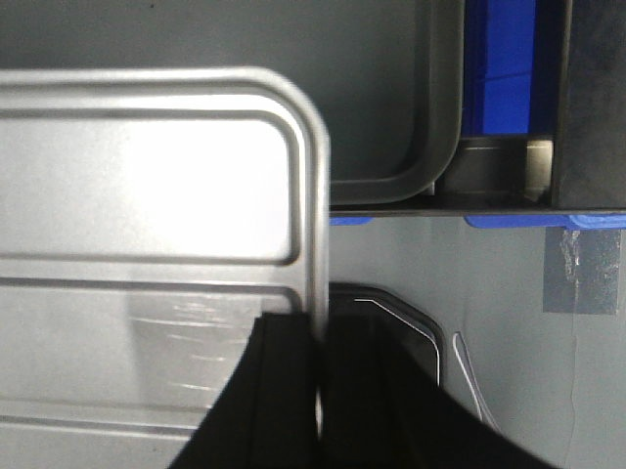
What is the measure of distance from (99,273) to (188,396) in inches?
1.77

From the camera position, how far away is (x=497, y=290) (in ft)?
3.031

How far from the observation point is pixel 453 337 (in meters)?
1.041

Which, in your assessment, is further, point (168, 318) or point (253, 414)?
point (168, 318)

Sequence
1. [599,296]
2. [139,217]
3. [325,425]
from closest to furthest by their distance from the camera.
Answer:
[325,425] < [139,217] < [599,296]

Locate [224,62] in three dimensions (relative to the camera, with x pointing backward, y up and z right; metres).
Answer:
(-0.261, 0.084, -0.047)

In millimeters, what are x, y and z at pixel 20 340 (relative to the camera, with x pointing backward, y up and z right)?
(-147, -37, -88)

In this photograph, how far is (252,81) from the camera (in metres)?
0.121

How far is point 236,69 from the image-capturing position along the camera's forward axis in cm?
12.0

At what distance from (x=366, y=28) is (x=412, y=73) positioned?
3.3 cm

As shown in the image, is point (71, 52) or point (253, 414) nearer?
point (253, 414)

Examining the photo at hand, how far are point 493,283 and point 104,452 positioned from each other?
88.2 centimetres

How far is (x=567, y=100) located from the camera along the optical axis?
0.234m

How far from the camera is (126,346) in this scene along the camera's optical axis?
145mm

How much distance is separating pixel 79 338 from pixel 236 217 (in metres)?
0.063

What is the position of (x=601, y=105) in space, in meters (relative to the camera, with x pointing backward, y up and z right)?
(-0.233, 0.054, 0.137)

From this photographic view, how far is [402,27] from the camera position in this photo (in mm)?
248

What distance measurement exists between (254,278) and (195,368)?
0.114 feet

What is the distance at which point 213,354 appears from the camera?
0.141 m

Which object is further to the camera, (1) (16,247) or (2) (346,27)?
(2) (346,27)

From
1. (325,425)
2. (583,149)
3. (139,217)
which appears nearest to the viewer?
(325,425)

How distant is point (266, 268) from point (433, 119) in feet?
0.487

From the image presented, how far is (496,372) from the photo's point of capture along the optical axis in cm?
100.4
